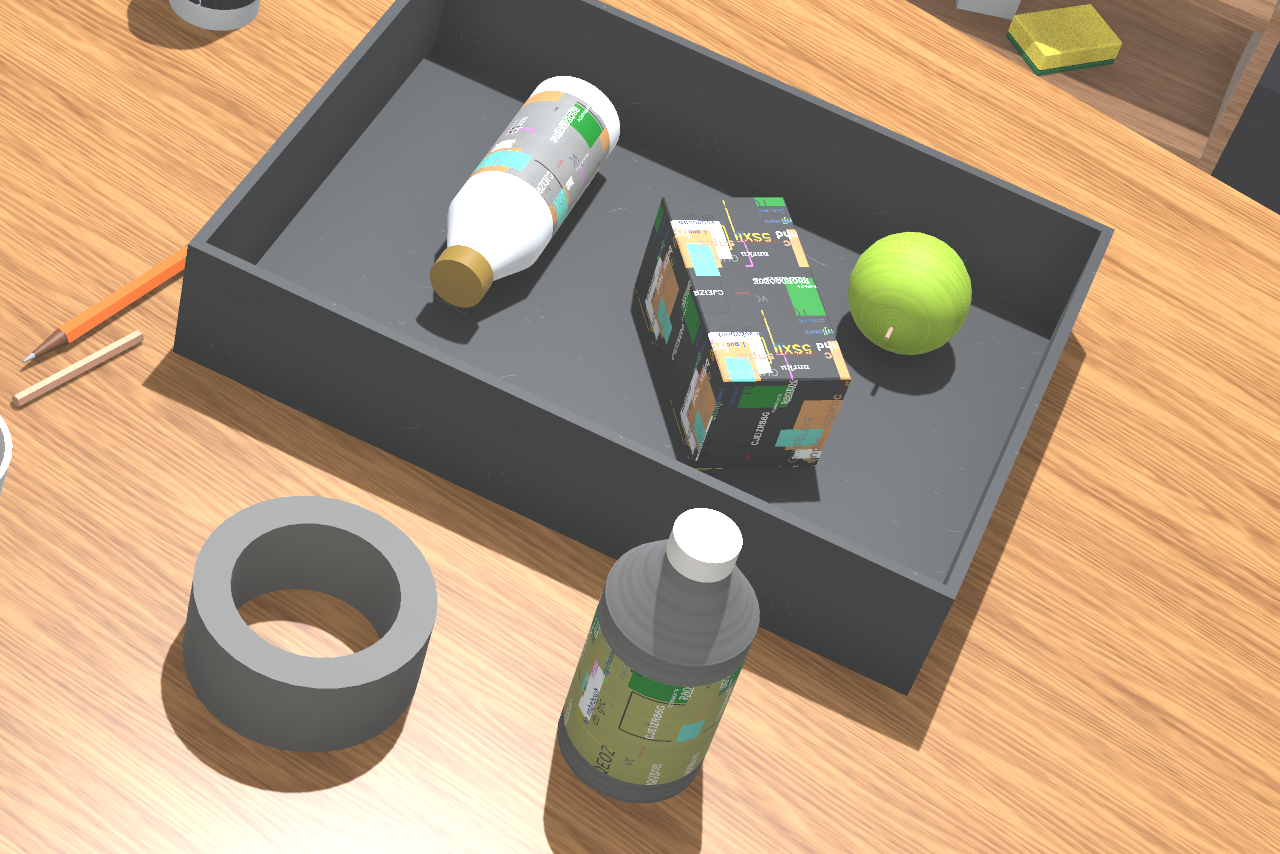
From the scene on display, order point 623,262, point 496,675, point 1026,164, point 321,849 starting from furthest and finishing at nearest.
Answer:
point 1026,164
point 623,262
point 496,675
point 321,849

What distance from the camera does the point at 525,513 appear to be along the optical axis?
1.300 meters

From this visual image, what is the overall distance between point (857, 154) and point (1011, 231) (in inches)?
3.70

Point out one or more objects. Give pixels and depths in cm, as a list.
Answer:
- pencil (112,304): 132.2 cm
- bottle (660,662): 112.8 cm

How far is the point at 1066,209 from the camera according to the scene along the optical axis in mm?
1436

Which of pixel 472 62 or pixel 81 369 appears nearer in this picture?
pixel 81 369

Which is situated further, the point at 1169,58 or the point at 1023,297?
the point at 1169,58

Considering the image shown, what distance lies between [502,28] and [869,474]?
34.1cm

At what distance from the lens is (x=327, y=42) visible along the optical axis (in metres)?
1.508

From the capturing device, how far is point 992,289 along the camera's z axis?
1483mm

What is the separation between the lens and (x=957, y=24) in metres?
2.504

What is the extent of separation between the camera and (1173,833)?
1259mm

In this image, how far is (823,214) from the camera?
1.495 m

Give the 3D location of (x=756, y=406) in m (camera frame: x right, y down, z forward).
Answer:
(0.058, -0.010, 1.316)

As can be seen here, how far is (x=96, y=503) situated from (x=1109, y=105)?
56.90 inches

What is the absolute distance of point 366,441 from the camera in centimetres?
131.1

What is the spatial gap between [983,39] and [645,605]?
4.835 feet

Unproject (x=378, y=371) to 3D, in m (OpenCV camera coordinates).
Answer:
(-0.125, -0.027, 1.275)
